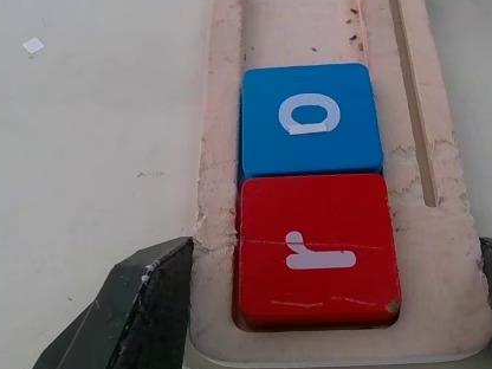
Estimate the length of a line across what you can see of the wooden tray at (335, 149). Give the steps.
Physical span ≈ 5.9 cm
Edge pixels: (202, 149), (457, 149)
Span in pixels = 457 − 202 = 255 px
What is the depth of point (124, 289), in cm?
7.3
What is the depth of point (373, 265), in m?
0.091
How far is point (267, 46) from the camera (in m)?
0.126
